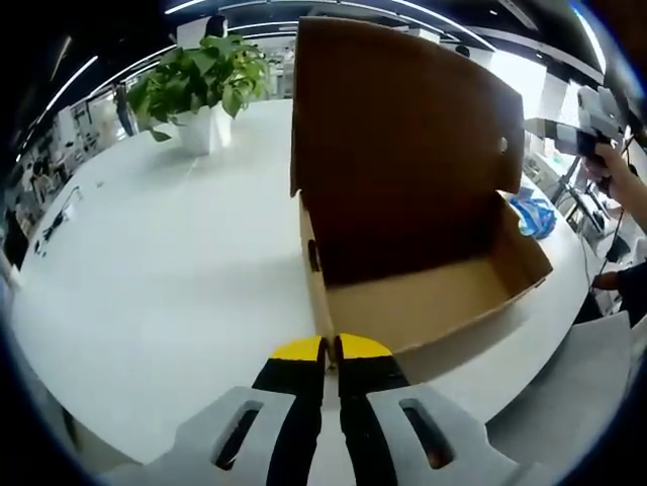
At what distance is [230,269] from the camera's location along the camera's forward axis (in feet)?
0.776

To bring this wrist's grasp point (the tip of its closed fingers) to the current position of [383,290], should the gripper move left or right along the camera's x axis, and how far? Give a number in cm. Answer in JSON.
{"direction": "right", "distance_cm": 5.9}

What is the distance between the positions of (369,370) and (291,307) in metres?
0.151

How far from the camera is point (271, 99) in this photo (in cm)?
254.6

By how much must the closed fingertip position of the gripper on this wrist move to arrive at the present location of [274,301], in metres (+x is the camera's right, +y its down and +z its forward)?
(-0.058, 0.014, 0.093)

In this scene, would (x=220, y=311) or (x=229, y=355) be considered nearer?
(x=229, y=355)

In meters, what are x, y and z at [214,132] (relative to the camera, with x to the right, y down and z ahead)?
(-0.277, -0.259, 0.406)

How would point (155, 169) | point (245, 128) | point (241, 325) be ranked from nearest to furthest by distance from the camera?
point (241, 325) → point (155, 169) → point (245, 128)

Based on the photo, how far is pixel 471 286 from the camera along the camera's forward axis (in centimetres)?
22.4

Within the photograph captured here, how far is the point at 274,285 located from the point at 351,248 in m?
0.100

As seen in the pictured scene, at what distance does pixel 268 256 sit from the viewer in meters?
0.254

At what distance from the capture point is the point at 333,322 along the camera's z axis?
195 millimetres

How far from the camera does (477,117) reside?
0.171m

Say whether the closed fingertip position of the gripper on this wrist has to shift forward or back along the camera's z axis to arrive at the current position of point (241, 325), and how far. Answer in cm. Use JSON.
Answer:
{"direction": "forward", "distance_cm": 7.0}

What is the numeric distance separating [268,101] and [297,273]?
0.922 meters

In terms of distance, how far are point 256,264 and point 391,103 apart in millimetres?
230

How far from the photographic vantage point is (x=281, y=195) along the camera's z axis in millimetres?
335

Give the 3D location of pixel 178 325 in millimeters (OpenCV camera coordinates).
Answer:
(-171, 94, 180)

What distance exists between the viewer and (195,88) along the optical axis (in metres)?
0.275

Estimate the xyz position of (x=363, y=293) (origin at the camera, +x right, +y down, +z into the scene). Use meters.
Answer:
(0.034, 0.054, 0.216)

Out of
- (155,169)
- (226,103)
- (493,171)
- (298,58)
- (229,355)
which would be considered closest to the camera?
(298,58)

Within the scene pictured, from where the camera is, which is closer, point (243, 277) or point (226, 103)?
point (243, 277)

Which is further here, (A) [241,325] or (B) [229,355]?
(A) [241,325]

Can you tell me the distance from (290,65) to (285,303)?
3.053 m

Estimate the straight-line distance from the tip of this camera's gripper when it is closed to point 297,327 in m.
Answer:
0.090

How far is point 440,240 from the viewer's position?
265mm

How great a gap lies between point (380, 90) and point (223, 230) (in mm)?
263
